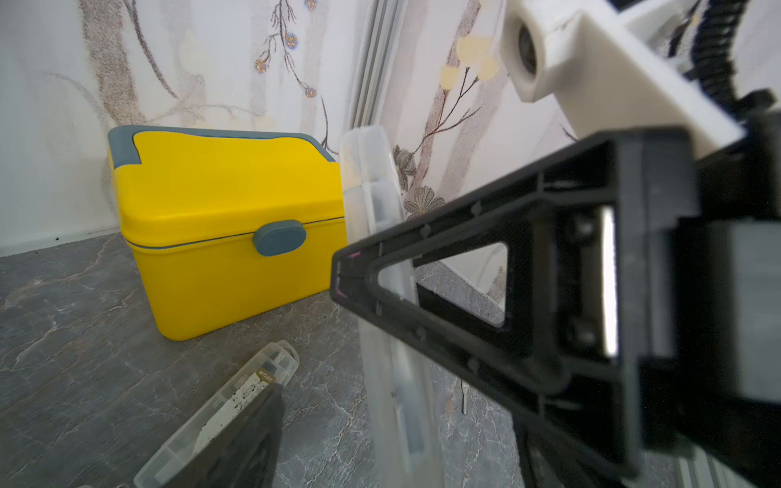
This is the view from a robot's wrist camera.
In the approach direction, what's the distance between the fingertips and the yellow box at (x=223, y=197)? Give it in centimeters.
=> 15.2 cm
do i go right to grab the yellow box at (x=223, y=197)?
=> No
